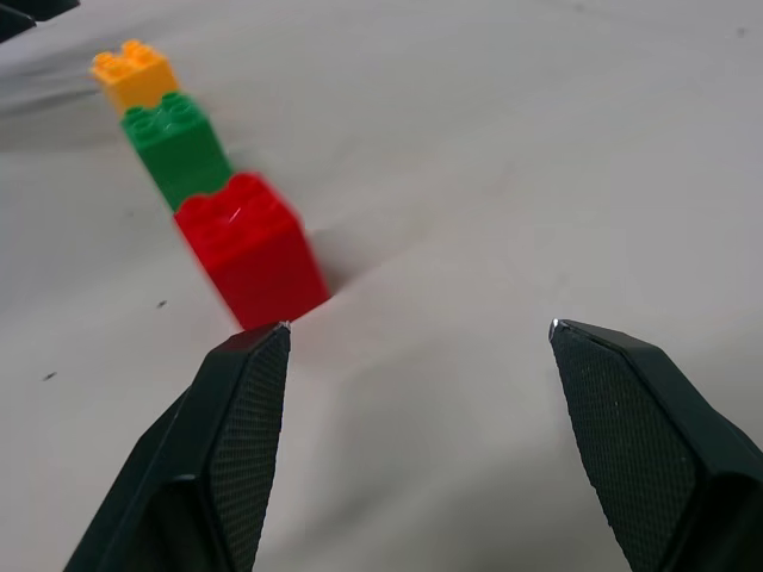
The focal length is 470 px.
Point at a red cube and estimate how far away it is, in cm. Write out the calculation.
Pixel: (244, 235)
Endpoints: (219, 192), (296, 317)
Size in pixels = √((296 - 219)² + (317 - 192)²) = 147 px
Actual size ≈ 4.5 cm
Distance = focal length · actual size / size in pixels = 470 · 4.5 / 147 = 14.4 cm
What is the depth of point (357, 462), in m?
0.115
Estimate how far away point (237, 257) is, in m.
0.128
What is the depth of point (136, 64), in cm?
22.9
